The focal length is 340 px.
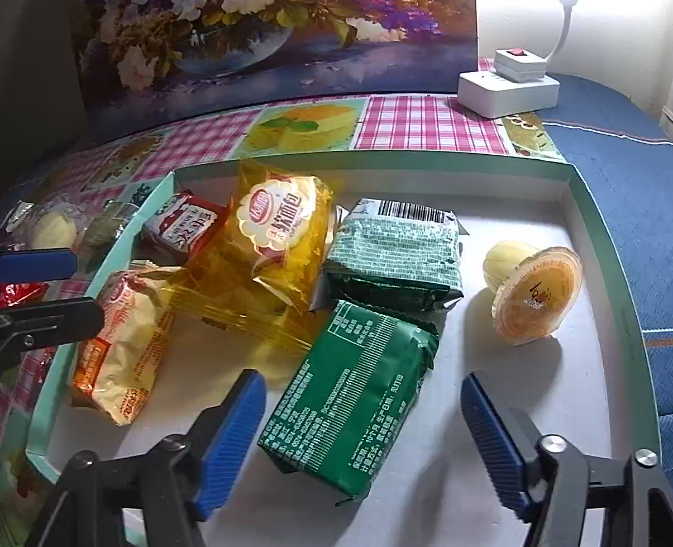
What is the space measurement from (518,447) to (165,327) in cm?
16.5

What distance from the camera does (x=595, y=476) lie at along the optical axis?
0.054 metres

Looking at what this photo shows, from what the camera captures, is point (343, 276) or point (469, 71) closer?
point (343, 276)

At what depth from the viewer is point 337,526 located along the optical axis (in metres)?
0.108

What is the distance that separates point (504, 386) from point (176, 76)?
0.480m

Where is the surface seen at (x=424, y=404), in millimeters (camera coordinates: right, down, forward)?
(36, 55, 133)

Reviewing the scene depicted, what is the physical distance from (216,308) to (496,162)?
17.5 centimetres

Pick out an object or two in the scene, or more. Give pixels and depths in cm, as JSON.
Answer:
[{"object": "pale green packet", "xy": [396, 255], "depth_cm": 15.0}, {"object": "shallow tray", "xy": [586, 208], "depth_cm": 15.6}, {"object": "yellow bread bag", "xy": [279, 236], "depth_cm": 15.5}, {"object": "dark green biscuit pack", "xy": [354, 392], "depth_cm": 11.6}, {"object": "jelly cup", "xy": [536, 294], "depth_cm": 12.4}]

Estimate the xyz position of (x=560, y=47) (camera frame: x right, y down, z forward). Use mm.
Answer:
(230, -243, 247)

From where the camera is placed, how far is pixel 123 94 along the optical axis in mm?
391

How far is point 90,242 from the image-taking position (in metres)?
0.230

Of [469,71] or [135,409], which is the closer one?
[135,409]

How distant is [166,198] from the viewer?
0.789ft

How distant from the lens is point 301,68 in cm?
33.3

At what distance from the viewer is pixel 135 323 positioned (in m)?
0.148

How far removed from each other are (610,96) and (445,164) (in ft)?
1.136

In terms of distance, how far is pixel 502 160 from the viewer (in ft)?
0.596

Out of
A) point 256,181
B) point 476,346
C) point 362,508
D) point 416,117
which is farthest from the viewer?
point 416,117
